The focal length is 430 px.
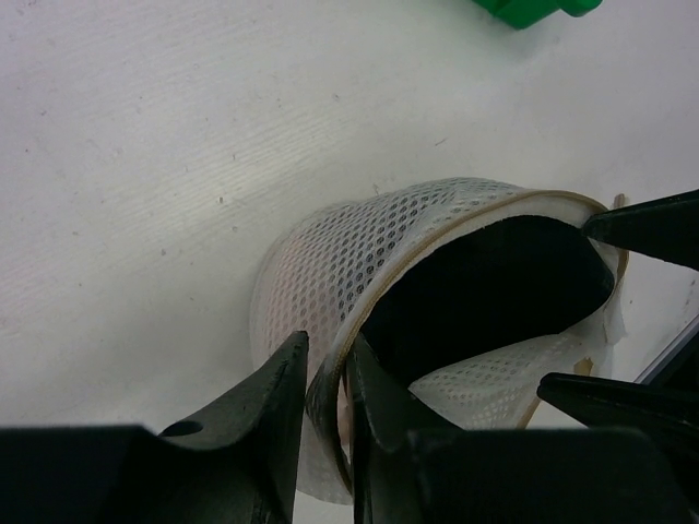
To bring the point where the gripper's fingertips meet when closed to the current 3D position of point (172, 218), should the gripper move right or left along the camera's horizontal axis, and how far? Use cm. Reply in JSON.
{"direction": "left", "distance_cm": 9.6}

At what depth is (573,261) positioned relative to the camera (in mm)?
193

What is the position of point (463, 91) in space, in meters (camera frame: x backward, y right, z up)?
(-0.315, 0.080, 0.129)

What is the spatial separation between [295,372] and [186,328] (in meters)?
0.16

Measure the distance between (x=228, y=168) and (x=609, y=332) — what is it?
228 millimetres

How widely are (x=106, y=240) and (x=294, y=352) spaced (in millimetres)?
165

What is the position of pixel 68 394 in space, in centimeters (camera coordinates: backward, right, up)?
(-22.1, -15.1, -6.8)

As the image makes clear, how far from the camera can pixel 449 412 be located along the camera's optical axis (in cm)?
21.5

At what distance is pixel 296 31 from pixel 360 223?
166 mm

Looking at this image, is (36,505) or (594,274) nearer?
(36,505)

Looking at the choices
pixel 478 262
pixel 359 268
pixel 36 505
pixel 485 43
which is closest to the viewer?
pixel 36 505

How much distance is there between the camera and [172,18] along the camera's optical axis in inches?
9.47

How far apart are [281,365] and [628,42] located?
0.45 metres

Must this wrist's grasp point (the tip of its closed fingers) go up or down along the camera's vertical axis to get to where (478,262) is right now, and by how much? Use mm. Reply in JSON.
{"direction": "up", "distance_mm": 26}

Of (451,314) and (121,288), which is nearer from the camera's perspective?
(451,314)

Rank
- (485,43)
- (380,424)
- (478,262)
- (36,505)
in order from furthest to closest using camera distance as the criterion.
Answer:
(485,43)
(478,262)
(380,424)
(36,505)

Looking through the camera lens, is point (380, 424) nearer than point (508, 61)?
Yes

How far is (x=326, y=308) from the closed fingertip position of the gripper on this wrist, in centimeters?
1.2

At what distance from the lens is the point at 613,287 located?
0.21 meters

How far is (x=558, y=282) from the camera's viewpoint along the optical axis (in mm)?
199

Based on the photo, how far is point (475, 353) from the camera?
219mm

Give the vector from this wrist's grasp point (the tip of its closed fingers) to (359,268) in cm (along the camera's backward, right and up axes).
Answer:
(-0.5, 0.9, 2.3)

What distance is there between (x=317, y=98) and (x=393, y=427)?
24.5 cm

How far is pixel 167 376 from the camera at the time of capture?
0.24m

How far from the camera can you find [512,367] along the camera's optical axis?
8.57 inches

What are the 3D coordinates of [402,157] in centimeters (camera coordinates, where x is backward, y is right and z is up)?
(-29.5, 3.2, 7.5)

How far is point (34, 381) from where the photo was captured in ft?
0.71
